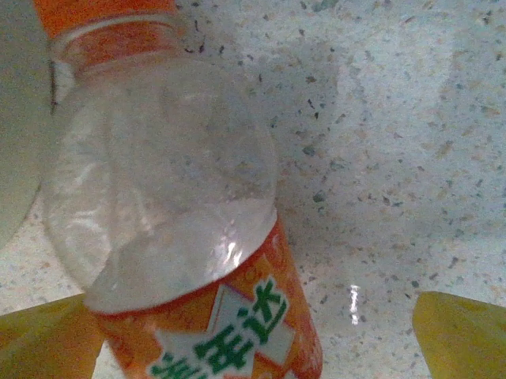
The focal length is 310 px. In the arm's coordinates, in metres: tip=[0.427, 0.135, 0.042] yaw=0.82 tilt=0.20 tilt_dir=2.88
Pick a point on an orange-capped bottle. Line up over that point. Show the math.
Orange-capped bottle: pixel (164, 224)
Going straight down, the gripper lands at: (258, 307)
Gap right in the image ≈ -0.018 m
Gap up in the image ≈ 0.035 m
Image right, in the arm's axes = (cos(yaw), sin(yaw)) = (cos(0.82), sin(0.82)) = (0.682, 0.731)
Image up, in the arm's axes = (-sin(yaw), cos(yaw)) = (-0.731, 0.682)
Move = gap right · image right + gap up · image up = -0.018 · (0.682, 0.731) + 0.035 · (-0.731, 0.682) = (-0.038, 0.011) m
Goal = tip + move = (0.427, 0.135) + (-0.038, 0.011) = (0.389, 0.146) m
Distance to move = √((-0.038)² + 0.011²) = 0.040 m
Lined up already (within 0.02 m)? 0.040 ≥ 0.02, so no
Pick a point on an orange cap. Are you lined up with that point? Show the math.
Orange cap: pixel (60, 15)
Going straight down, the gripper lands at: (258, 307)
Gap right in the image ≈ -0.040 m
Gap up in the image ≈ 0.077 m
Image right, in the arm's axes = (cos(yaw), sin(yaw)) = (cos(0.82), sin(0.82)) = (0.682, 0.731)
Image up, in the arm's axes = (-sin(yaw), cos(yaw)) = (-0.731, 0.682)
Move = gap right · image right + gap up · image up = -0.040 · (0.682, 0.731) + 0.077 · (-0.731, 0.682) = (-0.084, 0.023) m
Goal = tip + move = (0.427, 0.135) + (-0.084, 0.023) = (0.343, 0.158) m
Distance to move = √((-0.084)² + 0.023²) = 0.087 m
Lined up (within 0.02 m)? 0.087 ≥ 0.02, so no
